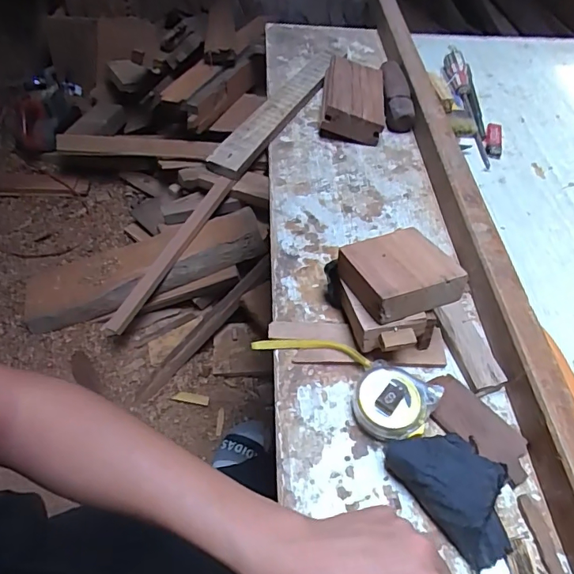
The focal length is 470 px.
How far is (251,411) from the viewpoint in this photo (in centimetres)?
119.1

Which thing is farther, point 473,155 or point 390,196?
point 473,155

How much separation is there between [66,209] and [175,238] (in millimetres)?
514

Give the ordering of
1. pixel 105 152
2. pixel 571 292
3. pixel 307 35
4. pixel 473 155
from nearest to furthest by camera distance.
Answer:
pixel 571 292 → pixel 473 155 → pixel 307 35 → pixel 105 152

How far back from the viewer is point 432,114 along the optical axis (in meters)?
0.680

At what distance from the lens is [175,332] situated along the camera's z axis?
132.1 cm

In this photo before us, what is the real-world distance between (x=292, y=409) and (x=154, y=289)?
0.931 metres

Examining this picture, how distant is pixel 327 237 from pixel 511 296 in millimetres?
219

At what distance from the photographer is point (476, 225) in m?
0.547

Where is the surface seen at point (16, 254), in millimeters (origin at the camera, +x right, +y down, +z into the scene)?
(-852, -101, 1471)

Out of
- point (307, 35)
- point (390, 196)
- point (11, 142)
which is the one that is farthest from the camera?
point (11, 142)

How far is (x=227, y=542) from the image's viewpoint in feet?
1.028

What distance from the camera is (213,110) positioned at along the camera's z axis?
1.474m

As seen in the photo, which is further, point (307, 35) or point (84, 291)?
point (84, 291)

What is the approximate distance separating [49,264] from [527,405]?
55.22 inches

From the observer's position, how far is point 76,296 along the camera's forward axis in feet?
4.300

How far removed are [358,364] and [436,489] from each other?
137 mm

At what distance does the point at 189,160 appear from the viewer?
1504 millimetres

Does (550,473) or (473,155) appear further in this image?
(473,155)

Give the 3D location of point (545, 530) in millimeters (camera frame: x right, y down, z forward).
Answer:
(214, 201, 387)

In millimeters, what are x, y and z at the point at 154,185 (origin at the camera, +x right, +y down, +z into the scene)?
(-456, -350, 1611)

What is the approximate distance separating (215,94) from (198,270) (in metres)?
0.661

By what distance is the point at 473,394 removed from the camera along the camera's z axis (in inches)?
17.96
